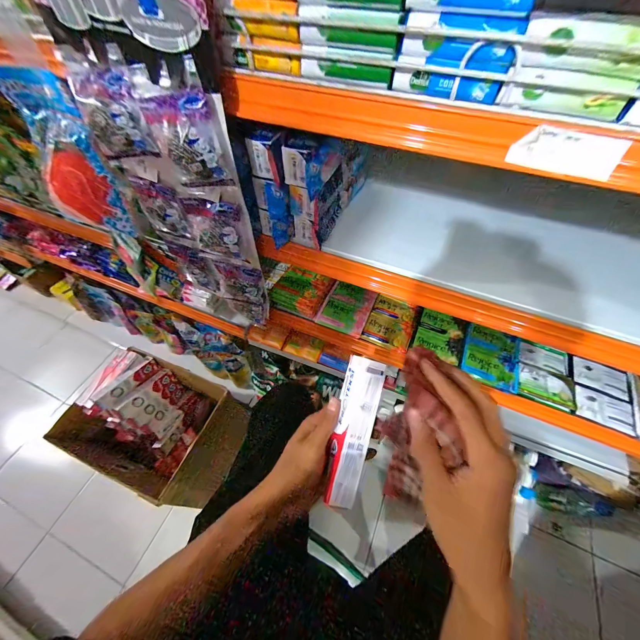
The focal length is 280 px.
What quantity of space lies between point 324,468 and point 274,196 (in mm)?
348

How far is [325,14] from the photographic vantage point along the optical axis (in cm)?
23.3

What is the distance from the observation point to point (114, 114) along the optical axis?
31.4 cm

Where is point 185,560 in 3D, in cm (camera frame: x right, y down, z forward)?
(-14.7, 26.3, 30.9)

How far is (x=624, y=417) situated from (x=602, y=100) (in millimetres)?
505

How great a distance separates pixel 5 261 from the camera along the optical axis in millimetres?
1249

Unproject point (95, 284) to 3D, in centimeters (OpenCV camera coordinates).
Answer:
(-82.4, -13.1, 103.8)

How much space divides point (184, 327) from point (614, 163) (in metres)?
1.019

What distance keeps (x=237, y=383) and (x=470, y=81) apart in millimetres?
934

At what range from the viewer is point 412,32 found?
224mm

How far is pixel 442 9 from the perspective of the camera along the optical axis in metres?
0.210

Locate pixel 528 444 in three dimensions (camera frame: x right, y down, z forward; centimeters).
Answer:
(51.1, 30.5, 69.4)

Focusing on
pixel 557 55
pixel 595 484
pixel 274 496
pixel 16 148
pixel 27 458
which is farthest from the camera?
pixel 27 458

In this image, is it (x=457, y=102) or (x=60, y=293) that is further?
(x=60, y=293)

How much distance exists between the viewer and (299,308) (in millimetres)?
558

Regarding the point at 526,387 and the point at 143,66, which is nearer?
the point at 143,66

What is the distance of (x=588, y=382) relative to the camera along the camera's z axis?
0.501 metres

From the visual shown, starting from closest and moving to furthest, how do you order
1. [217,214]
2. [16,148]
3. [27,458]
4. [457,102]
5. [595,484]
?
1. [457,102]
2. [217,214]
3. [16,148]
4. [595,484]
5. [27,458]

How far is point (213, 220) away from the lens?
0.399 metres

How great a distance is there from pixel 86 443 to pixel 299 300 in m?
0.668

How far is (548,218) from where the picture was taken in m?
0.425

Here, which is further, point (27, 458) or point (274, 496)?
point (27, 458)

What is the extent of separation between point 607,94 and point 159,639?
607mm
